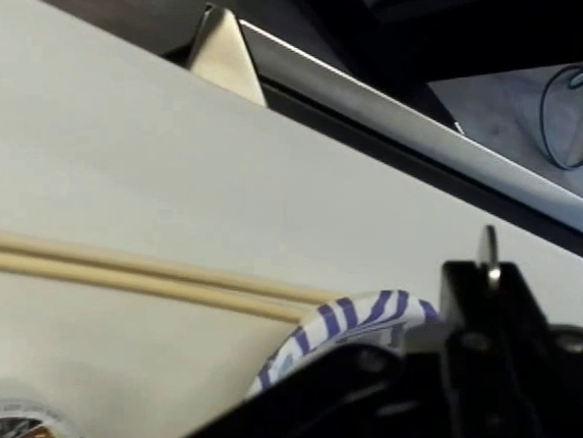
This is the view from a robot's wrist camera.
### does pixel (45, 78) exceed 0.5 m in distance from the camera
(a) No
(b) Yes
a

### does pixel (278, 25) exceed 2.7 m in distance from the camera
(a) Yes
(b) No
b

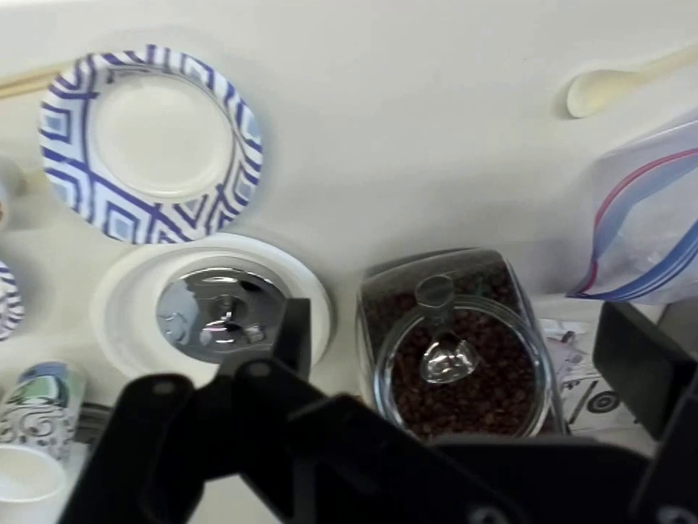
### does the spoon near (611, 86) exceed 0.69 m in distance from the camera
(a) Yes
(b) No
b

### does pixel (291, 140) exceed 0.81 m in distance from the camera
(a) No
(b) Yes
a

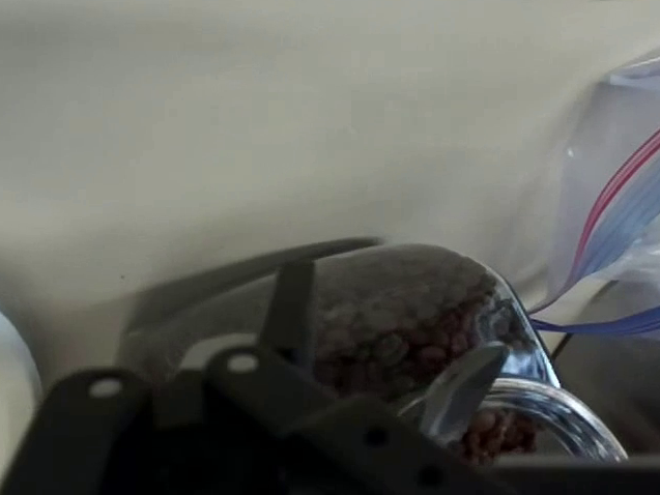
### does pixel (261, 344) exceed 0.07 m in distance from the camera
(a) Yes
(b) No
a

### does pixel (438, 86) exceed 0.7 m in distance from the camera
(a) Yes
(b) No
b

